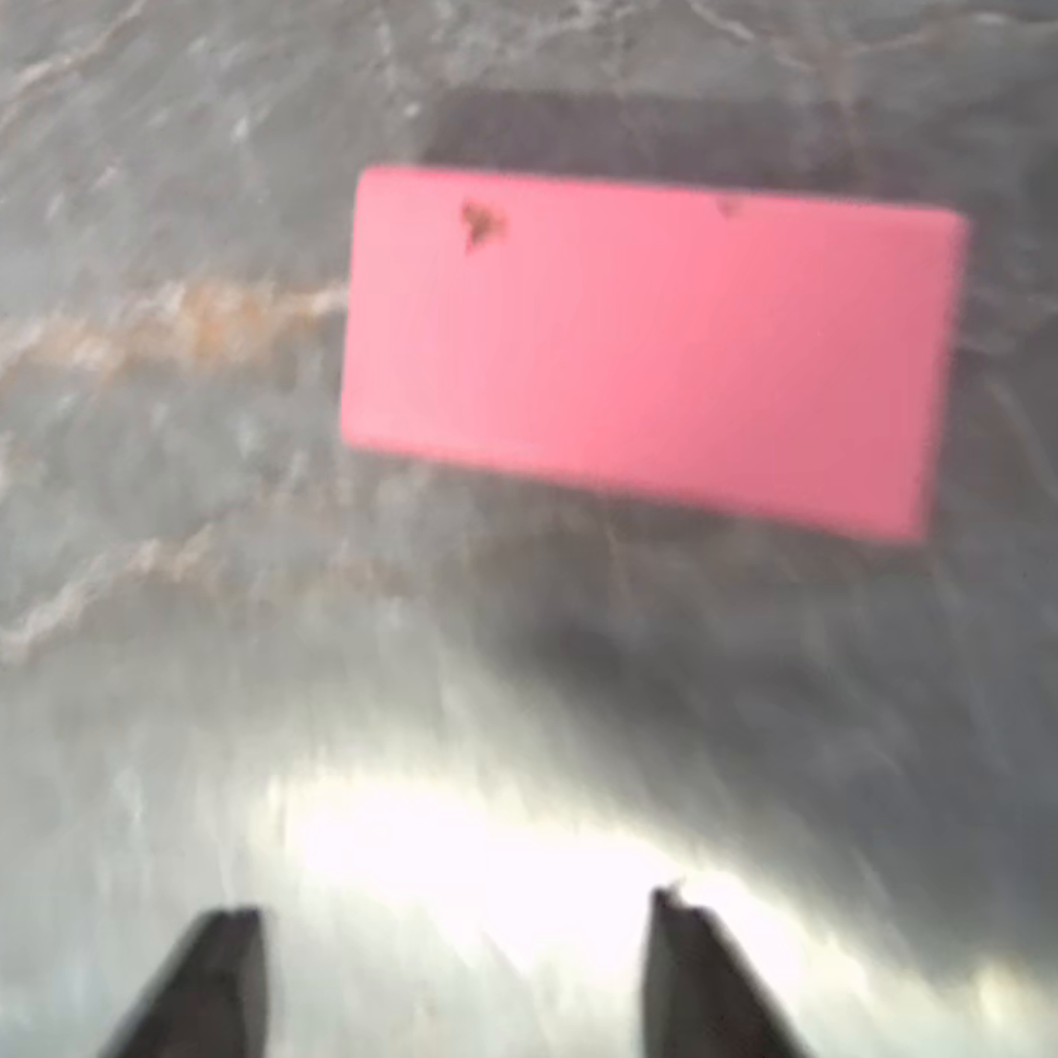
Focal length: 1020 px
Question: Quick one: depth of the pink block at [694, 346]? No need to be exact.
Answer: Approximately 10 cm.

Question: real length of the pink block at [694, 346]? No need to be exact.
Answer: Somewhere around 6 cm.

